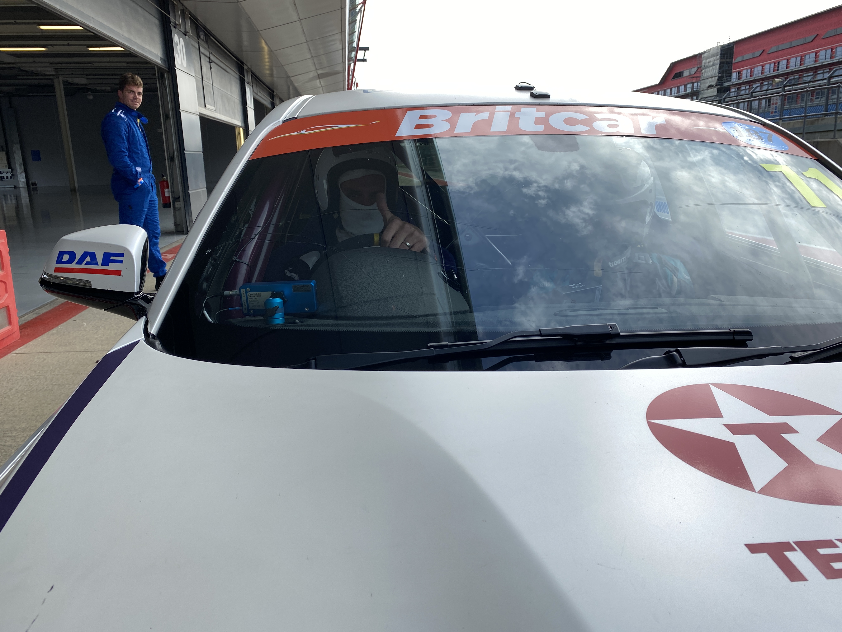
Under 4 m from the camera, the orange windscreen banner?
A: No
B: Yes
B
Pixel x=683, y=456 and the blue dashboard device: which one is nearer to the camera?
A: the blue dashboard device
B: pixel x=683, y=456
B
Tell which is farther away: pixel x=768, y=470 or pixel x=168, y=319.
A: pixel x=768, y=470
B: pixel x=168, y=319
B
Given 0.6 m, is pixel x=230, y=505 nearer the camera than that?
A: Yes
B: No
B
How far is the blue dashboard device near x=291, y=294 to pixel x=768, y=470?
A: 1.03 m
B: 0.48 m
A
Estimate the true distance between the orange windscreen banner near x=516, y=125 and pixel x=230, y=505.
A: 0.69 m
B: 3.37 m
C: 1.17 m
D: 1.99 m
C
What is the distance between pixel x=168, y=319 and pixel x=683, y=456, measured point to point?
A: 0.50 m
B: 1.10 m
B
